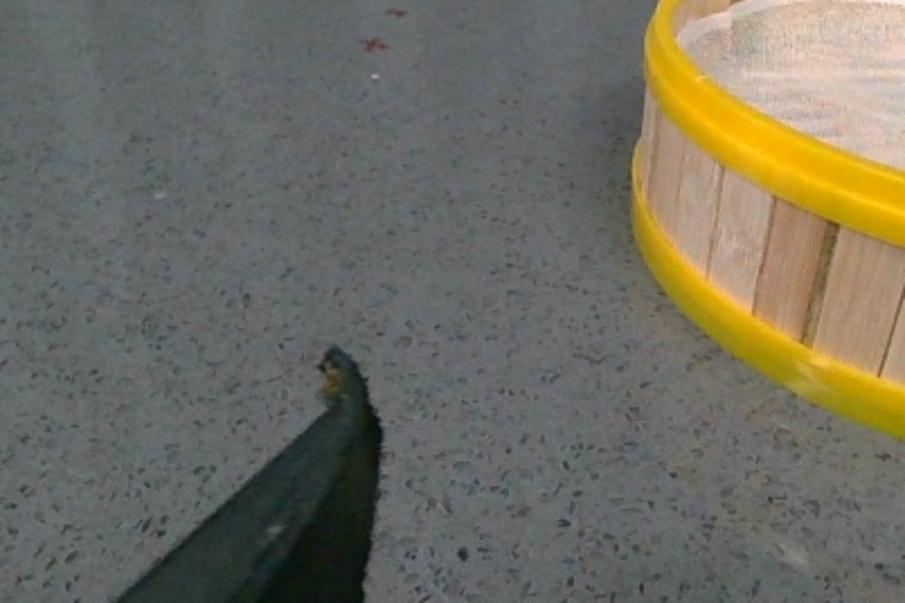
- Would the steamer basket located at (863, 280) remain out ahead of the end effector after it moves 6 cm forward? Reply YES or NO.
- YES
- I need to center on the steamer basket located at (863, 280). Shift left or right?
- Right
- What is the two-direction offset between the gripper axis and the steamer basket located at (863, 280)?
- Right: 5.9 cm, down: 4.3 cm
